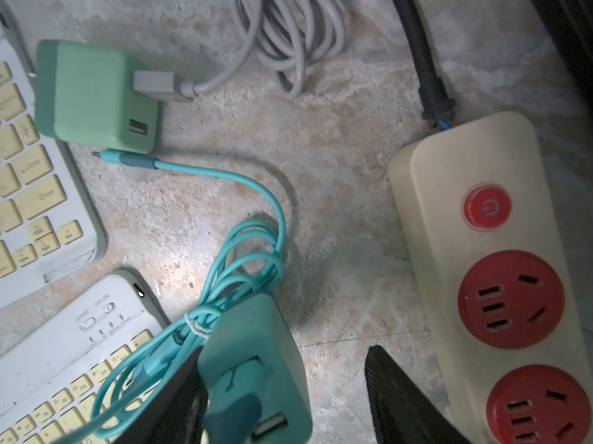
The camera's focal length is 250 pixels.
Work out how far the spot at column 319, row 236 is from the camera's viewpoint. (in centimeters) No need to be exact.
13 cm
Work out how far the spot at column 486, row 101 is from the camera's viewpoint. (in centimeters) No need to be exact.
12 cm
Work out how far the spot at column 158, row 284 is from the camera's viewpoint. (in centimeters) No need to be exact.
14 cm
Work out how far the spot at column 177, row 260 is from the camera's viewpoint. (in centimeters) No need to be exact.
14 cm
